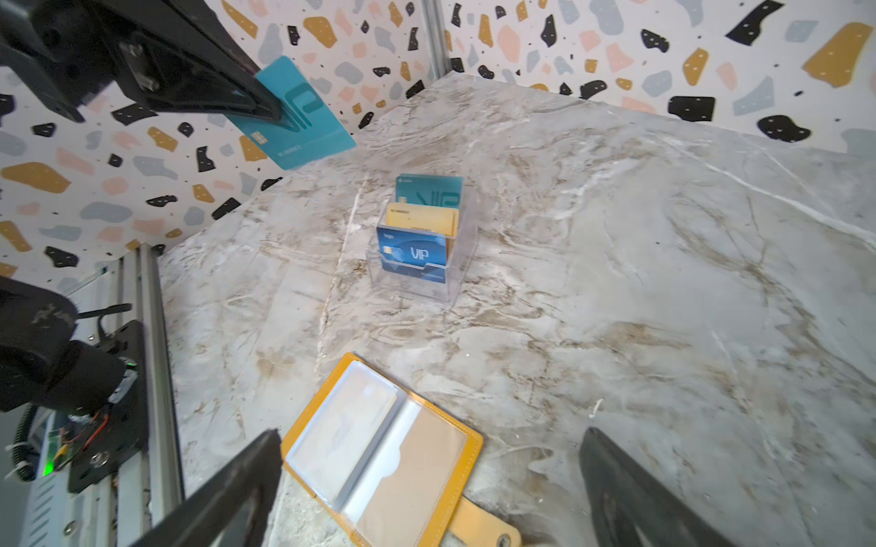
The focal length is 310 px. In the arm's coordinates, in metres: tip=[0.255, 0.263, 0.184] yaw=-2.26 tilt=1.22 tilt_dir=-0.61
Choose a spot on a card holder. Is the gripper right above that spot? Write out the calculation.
Card holder: pixel (421, 468)
Spot straight below the gripper: (482, 515)
Offset right in the picture ≈ -0.043 m
Offset up in the picture ≈ 0.029 m
Picture right, in the arm's axes = (cos(yaw), sin(yaw)) = (cos(-2.26), sin(-2.26)) = (-0.636, -0.772)
Picture up, in the arm's axes = (-sin(yaw), cos(yaw)) = (0.772, -0.636)
Move = offset right × picture right + offset up × picture up = -0.043 × (-0.636, -0.772) + 0.029 × (0.772, -0.636) = (0.050, 0.015) m
Goal = tip + move = (0.255, 0.263) + (0.050, 0.015) = (0.305, 0.278) m
Length of the move = √(0.050² + 0.015²) = 0.052 m
Lined up (within 0.02 m)? 0.052 ≥ 0.02, so no
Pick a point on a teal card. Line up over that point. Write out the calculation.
Teal card: pixel (308, 127)
Spot straight below the gripper: (482, 515)
Offset right in the picture ≈ -0.067 m
Offset up in the picture ≈ 0.164 m
Picture right, in the arm's axes = (cos(yaw), sin(yaw)) = (cos(-2.26), sin(-2.26)) = (-0.636, -0.772)
Picture up, in the arm's axes = (-sin(yaw), cos(yaw)) = (0.772, -0.636)
Move = offset right × picture right + offset up × picture up = -0.067 × (-0.636, -0.772) + 0.164 × (0.772, -0.636) = (0.169, -0.053) m
Goal = tip + move = (0.255, 0.263) + (0.169, -0.053) = (0.424, 0.210) m
Length of the move = √(0.169² + (-0.053)²) = 0.177 m
Lined up to begin with (within 0.02 m)? 0.177 ≥ 0.02, so no
